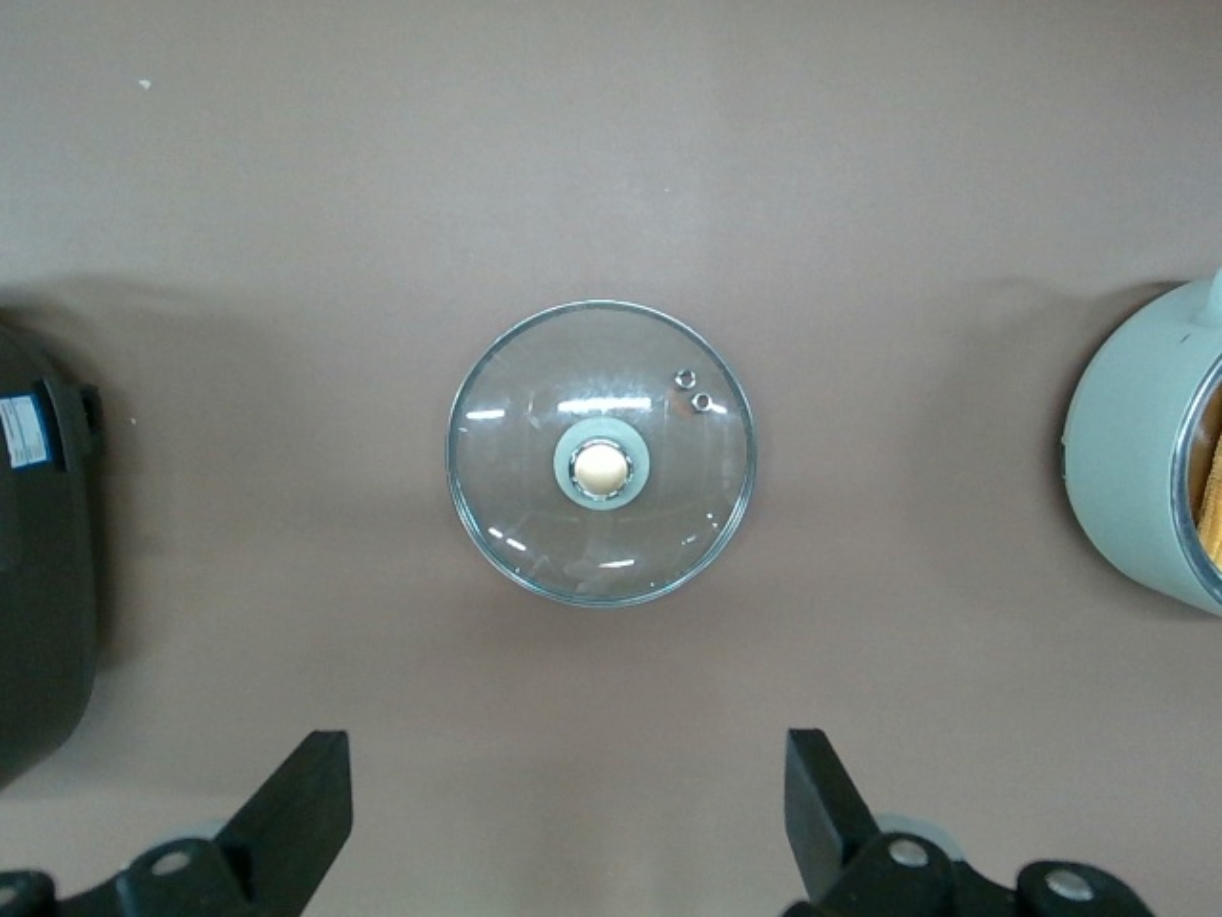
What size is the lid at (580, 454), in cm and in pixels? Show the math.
Real span ≈ 23.8 cm
Edges: (447, 454), (755, 454)
Span in the image = 755 - 447 = 308 px
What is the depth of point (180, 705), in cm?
60.9
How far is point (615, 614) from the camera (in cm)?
60.0
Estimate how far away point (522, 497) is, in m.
0.581
